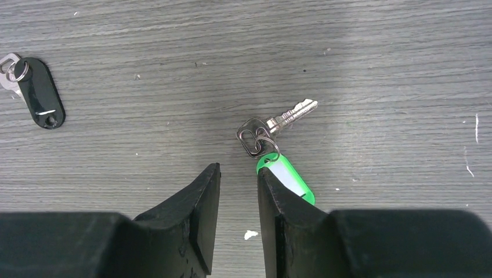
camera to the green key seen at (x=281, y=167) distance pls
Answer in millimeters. 158mm
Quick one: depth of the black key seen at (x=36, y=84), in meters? 0.166m
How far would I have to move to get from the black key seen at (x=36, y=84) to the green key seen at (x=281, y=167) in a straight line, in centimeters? 17.1cm
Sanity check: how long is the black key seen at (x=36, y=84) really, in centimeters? 4.8cm
